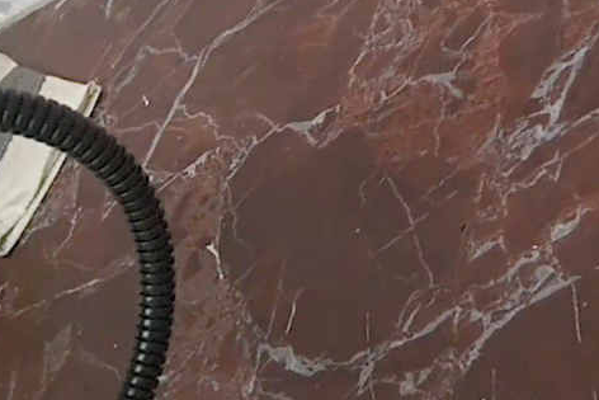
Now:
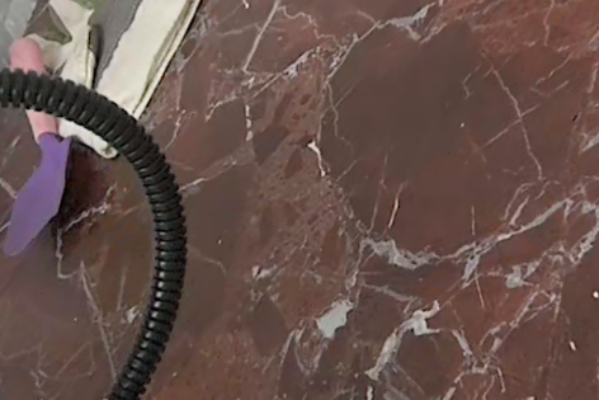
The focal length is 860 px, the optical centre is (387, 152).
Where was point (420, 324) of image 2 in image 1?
out of view
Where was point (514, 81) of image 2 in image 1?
[406, 189]
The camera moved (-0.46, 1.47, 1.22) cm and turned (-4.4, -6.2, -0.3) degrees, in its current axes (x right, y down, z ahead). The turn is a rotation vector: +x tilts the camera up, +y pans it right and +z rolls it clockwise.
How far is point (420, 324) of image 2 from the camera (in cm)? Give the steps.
Match in image 1: out of view, so can't triangulate
Depth: about 35.3 cm
